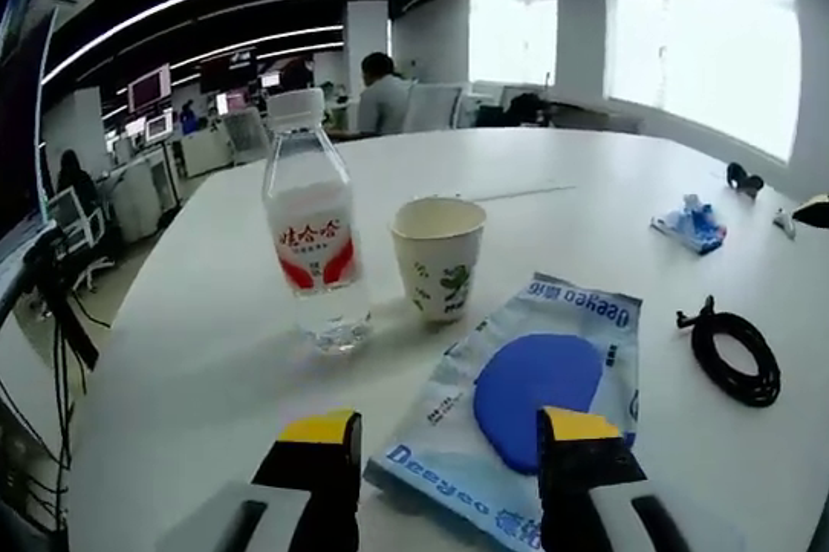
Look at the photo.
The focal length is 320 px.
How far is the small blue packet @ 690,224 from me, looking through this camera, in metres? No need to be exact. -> Looks like 0.35 metres.
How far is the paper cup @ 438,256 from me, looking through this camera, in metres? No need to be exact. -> Looks like 0.21 metres.
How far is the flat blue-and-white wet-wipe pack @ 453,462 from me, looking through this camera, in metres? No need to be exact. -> Looks like 0.15 metres.
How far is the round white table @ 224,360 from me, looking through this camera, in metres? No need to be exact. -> Looks like 0.22 metres.
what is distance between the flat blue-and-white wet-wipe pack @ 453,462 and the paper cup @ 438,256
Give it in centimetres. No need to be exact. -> It comes to 13 centimetres.
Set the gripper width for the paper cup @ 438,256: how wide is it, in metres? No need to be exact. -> It measures about 0.06 metres.
